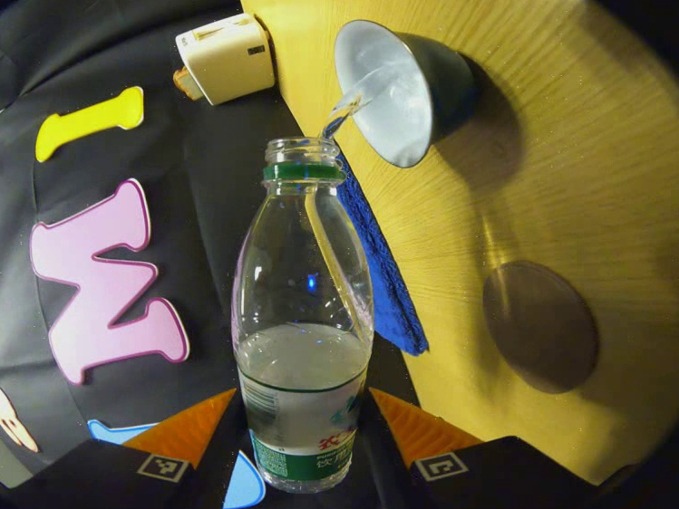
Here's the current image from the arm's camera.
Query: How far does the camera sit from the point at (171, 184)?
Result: Approximately 43.8 cm
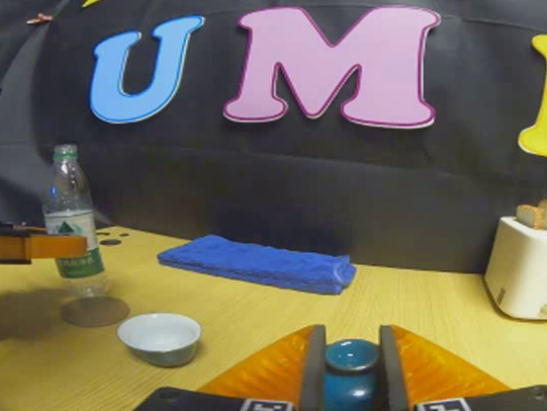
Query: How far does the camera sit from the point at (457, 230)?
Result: Approximately 47.2 cm
